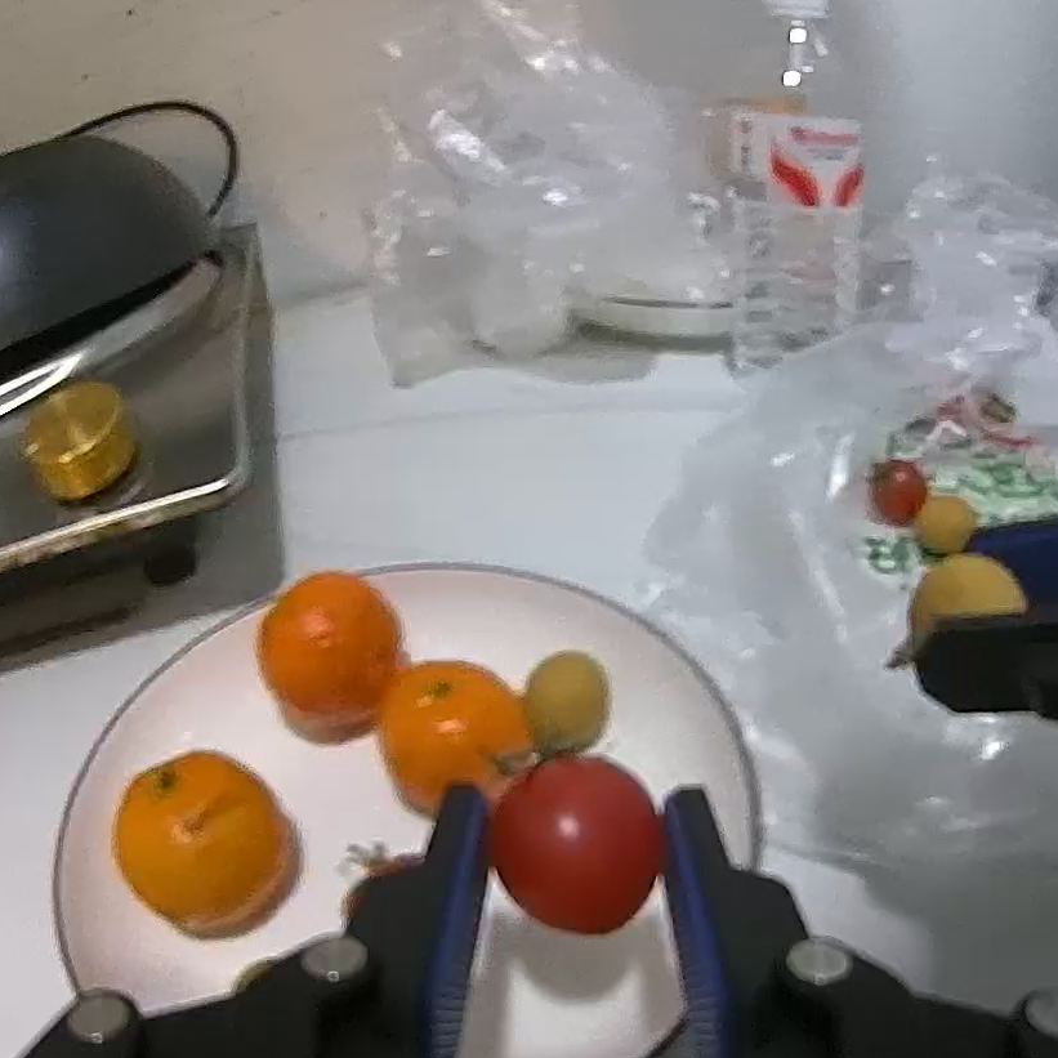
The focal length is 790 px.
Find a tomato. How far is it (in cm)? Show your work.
Location: (579, 827)
Edge pixels: (517, 782), (641, 906)
Span in the image = sqrt((641 - 517)^2 + (906 - 782)^2) = 175 px
Physical span: about 2.6 cm
Distance = focal length * physical span / span in the image = 790 * 2.6 / 175 = 11.7 cm
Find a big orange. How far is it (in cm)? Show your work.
Location: (450, 722)
Edge pixels: (382, 752), (522, 709)
Span in the image = sqrt((522 - 382)^2 + (752 - 709)^2) = 146 px
Physical span: about 3.7 cm
Distance = focal length * physical span / span in the image = 790 * 3.7 / 146 = 20.0 cm
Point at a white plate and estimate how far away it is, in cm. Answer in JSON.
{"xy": [565, 1013], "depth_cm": 16.0}
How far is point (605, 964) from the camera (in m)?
0.17
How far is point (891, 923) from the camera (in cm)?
17.8
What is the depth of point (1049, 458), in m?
0.33
